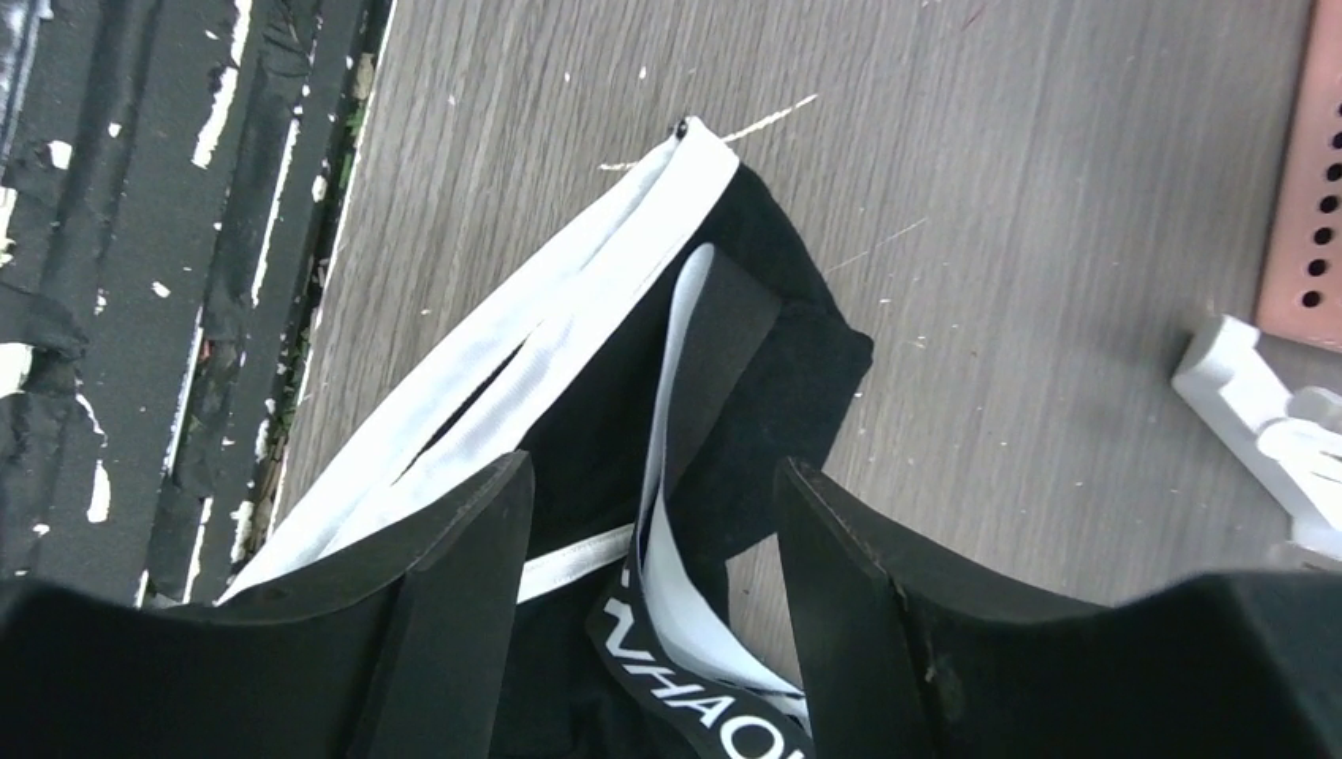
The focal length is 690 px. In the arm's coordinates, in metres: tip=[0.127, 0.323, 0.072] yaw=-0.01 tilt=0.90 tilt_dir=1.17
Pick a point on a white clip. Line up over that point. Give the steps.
White clip: at (1279, 427)
Where the gripper would land: (574, 442)
Error right in the image ≈ 0.341 m
Error up in the image ≈ -0.013 m (measured in the arm's xy plane; from this camera angle, the point appears above the landing spot)
Image right, in the arm's axes = (cos(yaw), sin(yaw)) = (cos(-0.01), sin(-0.01)) = (1.000, -0.010)
Image up, in the arm's axes = (-sin(yaw), cos(yaw)) = (0.010, 1.000)
Move = error right × image right + error up × image up = 0.341 × (1.000, -0.010) + (-0.013) × (0.010, 1.000) = (0.341, -0.016) m
Goal = tip + move = (0.127, 0.323) + (0.341, -0.016) = (0.468, 0.307) m
Length of the move = √(0.341² + (-0.016)²) = 0.341 m
Lined up to begin with (within 0.02 m)? 0.341 ≥ 0.02, so no
